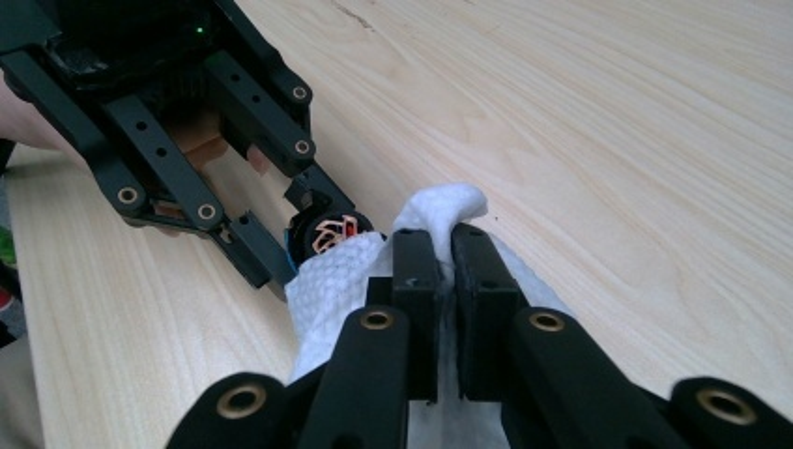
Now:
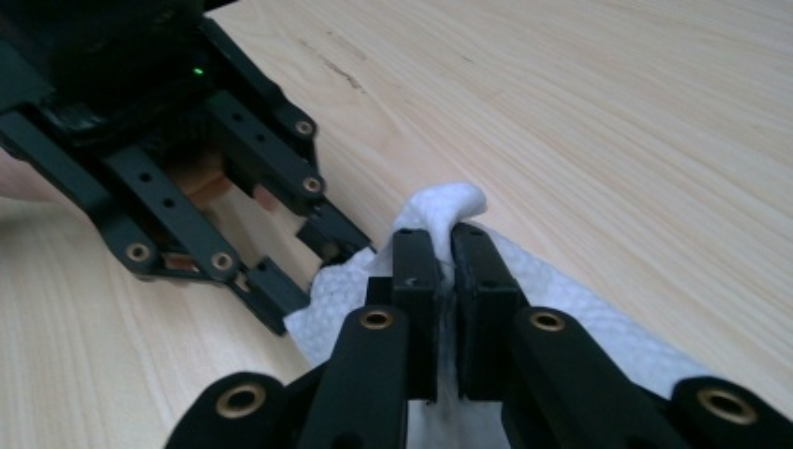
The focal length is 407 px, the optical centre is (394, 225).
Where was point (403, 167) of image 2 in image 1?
[410, 89]
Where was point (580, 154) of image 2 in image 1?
[569, 75]
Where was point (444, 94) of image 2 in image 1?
[446, 30]
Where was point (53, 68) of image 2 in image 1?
moved
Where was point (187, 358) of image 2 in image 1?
hidden
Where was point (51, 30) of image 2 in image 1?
out of view
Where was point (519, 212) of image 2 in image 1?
[512, 121]
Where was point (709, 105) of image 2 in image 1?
[689, 33]
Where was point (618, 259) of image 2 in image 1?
[597, 155]
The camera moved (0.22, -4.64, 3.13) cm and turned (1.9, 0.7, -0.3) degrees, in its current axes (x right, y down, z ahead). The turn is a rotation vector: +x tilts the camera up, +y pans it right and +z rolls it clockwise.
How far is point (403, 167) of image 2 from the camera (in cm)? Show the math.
Match in image 1: (410, 89)
Lens distortion: small
Corrected for the turn = (410, 89) rotated by (-1.9, -0.7, 0.3) degrees = (406, 104)
Disparity in y = 104 - 167 = -63 px
Pixels from centre = 104 - 225 = -121 px
Depth = (focal length · move down - pixels from centre · move ahead) / disparity = (407 · (-4.64) - (-121) · 3.13) / (-63) = (-1888.48 - (-378.73)) / (-63) = -1509.75 / (-63) = 24.0 cm
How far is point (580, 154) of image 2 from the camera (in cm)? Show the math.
Match in image 1: (569, 75)
Lens distortion: small
Corrected for the turn = (569, 75) rotated by (-1.9, -0.7, 0.3) degrees = (562, 92)
Disparity in y = 92 - 154 = -62 px
Pixels from centre = 92 - 225 = -133 px
Depth = (focal length · move down - pixels from centre · move ahead) / disparity = (407 · (-4.64) - (-133) · 3.13) / (-62) = (-1888.48 - (-416.29)) / (-62) = -1472.19 / (-62) = 23.7 cm
